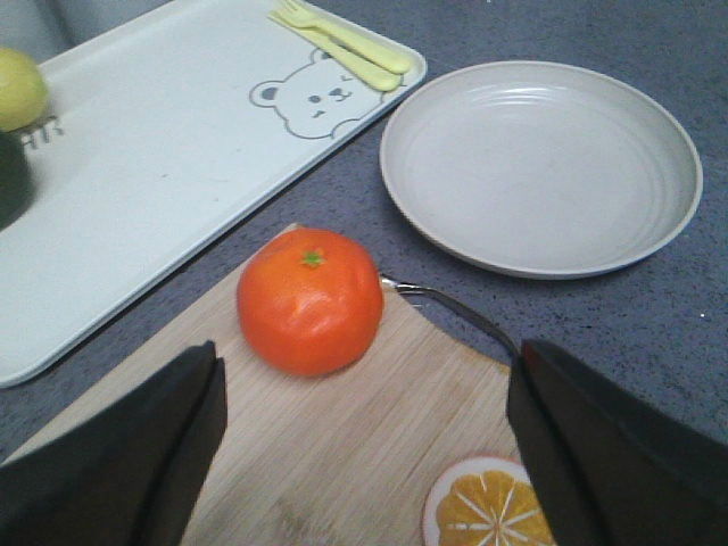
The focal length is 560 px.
- the faint bear drawing seen at column 320, row 99 side-to-side offset from the fingertips (m; positive means right): -0.03
- Hand cam up/down from the gripper axis for the faint bear drawing seen at column 320, row 99: up
- the faint bear drawing seen at column 320, row 99 along-axis offset from fingertips (m): 0.35
- the plate seen at column 539, row 170 offset left or right of the gripper (m; use signs: + is right): +0.12
